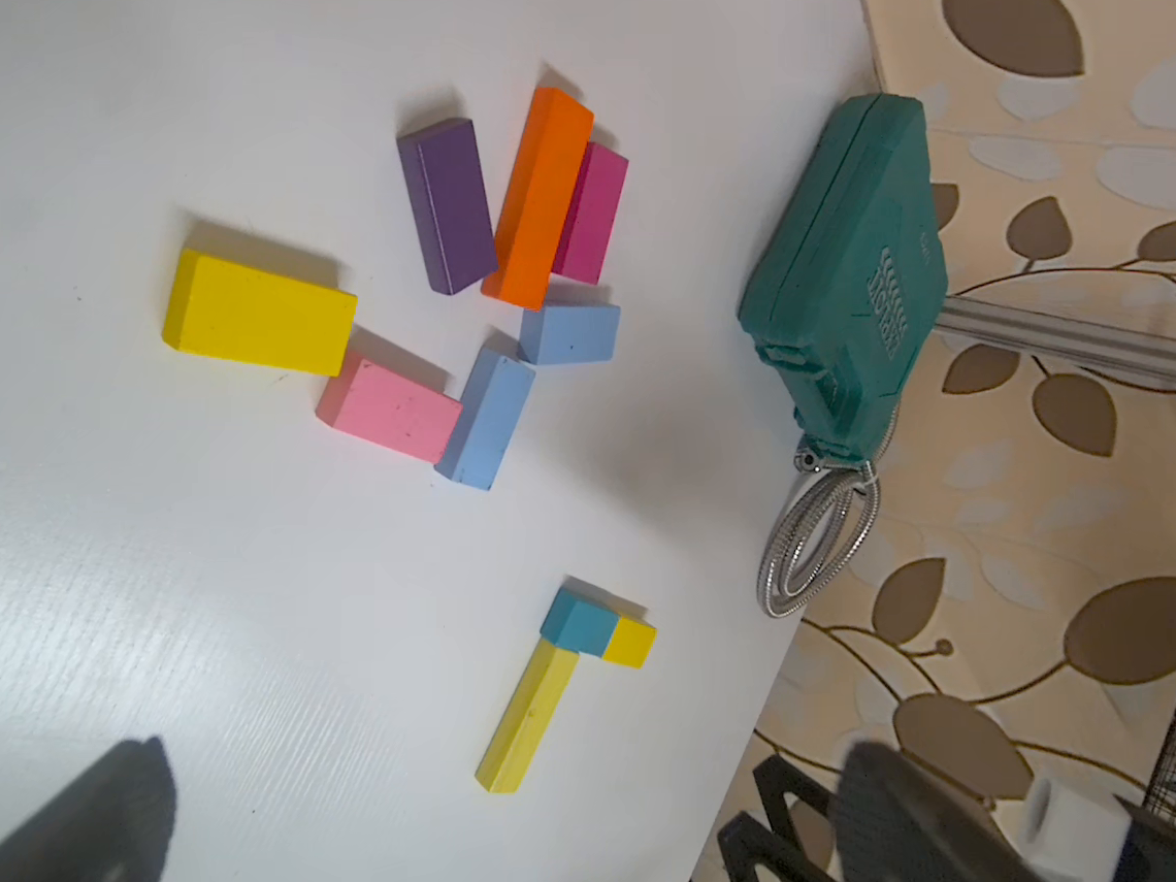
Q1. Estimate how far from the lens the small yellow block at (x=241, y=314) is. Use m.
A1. 0.227 m

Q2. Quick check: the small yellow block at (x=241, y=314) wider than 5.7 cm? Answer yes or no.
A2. no

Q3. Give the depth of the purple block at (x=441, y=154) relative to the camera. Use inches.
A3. 10.5 in

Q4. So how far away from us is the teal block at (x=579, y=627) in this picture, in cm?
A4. 42.7 cm

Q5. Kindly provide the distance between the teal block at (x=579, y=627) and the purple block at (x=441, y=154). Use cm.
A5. 28.4 cm

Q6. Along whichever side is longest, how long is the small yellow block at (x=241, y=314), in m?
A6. 0.060 m

